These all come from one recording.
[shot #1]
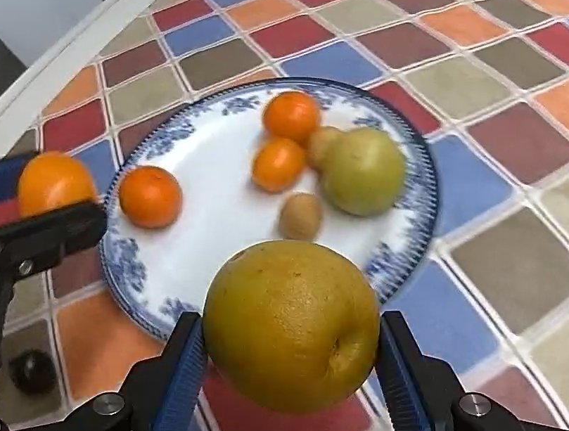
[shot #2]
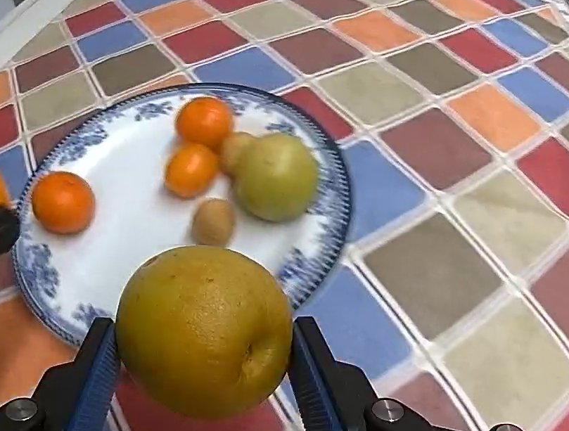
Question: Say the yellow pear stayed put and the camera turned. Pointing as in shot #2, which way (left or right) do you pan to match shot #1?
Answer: left

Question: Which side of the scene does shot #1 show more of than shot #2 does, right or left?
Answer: left

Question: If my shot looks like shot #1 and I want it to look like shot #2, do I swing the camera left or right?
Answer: right

